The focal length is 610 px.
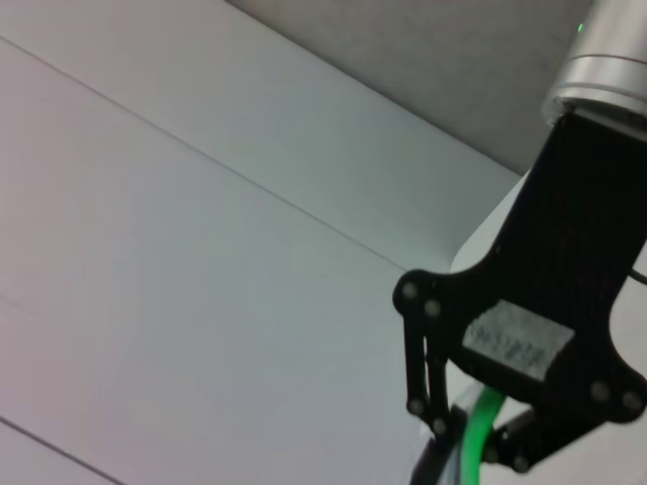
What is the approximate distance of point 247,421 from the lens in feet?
1.82

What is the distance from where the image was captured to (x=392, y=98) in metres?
1.01

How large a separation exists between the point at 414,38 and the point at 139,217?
0.53 m

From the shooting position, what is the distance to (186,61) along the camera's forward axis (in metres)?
0.85

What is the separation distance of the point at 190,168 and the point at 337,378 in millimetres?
299

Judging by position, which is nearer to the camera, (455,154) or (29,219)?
(29,219)

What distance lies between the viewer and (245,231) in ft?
2.29

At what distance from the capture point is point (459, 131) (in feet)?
3.31

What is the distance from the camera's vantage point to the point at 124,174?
2.223ft

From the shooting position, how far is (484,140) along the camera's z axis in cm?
100.7

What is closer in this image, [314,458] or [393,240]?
[314,458]

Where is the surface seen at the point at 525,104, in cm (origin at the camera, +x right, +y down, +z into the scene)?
(32.1, -21.8, 95.8)

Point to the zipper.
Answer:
(483, 418)

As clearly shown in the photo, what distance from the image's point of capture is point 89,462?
48.3cm

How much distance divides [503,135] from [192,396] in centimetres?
68.1

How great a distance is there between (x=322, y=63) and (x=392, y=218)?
32.2 centimetres

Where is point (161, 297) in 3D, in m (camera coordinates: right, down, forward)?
(-0.151, 0.051, 0.599)
